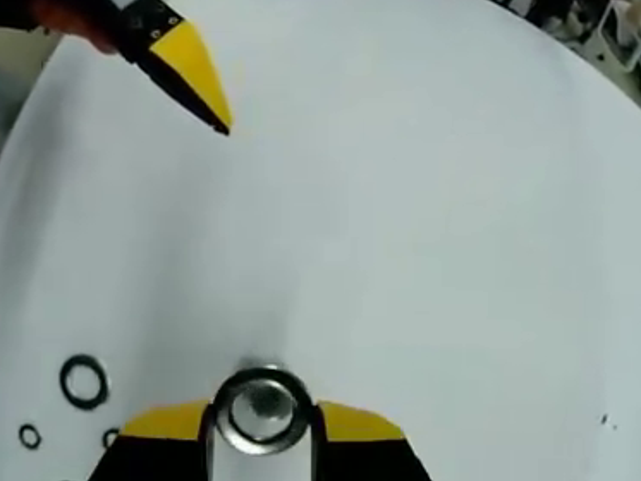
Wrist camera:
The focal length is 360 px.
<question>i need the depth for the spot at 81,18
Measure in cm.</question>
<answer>Approximately 11.6 cm</answer>
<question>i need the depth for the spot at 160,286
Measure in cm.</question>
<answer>Approximately 19.9 cm</answer>
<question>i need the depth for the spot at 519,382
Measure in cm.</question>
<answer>Approximately 24.0 cm</answer>
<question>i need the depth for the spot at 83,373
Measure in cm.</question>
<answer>Approximately 17.4 cm</answer>
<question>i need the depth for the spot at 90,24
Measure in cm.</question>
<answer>Approximately 12.2 cm</answer>
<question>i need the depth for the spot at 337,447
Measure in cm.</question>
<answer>Approximately 8.1 cm</answer>
